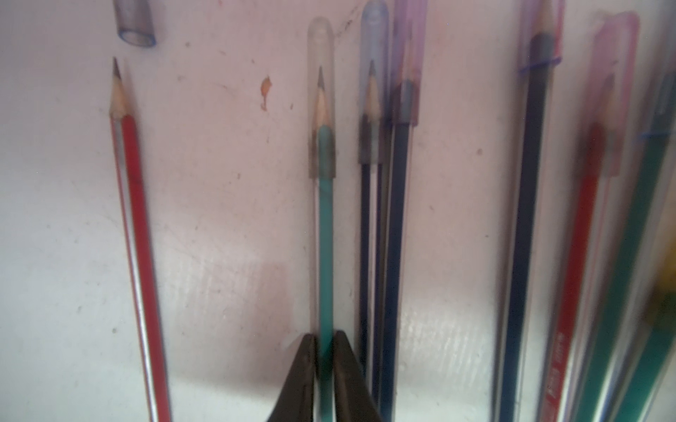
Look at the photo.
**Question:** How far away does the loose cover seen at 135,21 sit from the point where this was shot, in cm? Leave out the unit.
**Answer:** 8.2

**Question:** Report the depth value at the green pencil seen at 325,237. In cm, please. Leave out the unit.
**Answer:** 9.0

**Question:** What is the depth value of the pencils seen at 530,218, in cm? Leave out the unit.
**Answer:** 8.6

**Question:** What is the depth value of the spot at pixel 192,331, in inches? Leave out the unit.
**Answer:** 3.9

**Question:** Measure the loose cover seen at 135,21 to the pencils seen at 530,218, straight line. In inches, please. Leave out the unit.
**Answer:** 6.1

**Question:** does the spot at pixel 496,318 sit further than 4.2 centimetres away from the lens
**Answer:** yes

